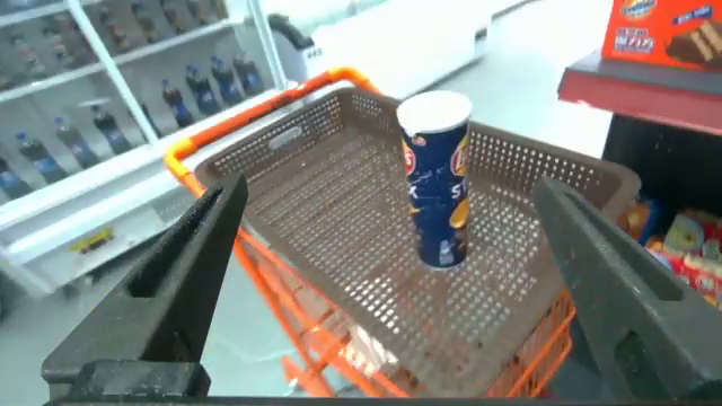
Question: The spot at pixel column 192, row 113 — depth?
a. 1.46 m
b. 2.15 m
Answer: a.

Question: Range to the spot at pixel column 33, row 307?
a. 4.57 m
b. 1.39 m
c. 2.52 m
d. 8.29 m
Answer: b.

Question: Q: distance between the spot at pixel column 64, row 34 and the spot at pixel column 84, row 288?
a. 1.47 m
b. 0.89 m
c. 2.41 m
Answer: b.

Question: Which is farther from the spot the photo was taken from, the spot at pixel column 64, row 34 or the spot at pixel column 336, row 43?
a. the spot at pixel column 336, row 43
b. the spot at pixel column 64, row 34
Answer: a.

